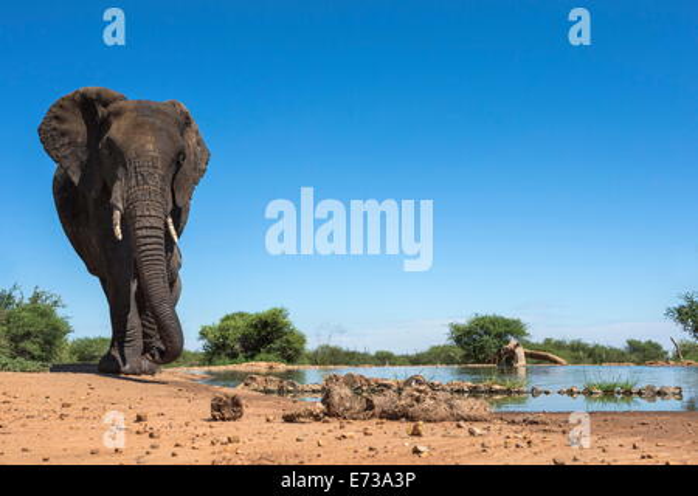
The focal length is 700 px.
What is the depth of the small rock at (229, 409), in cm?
690.2
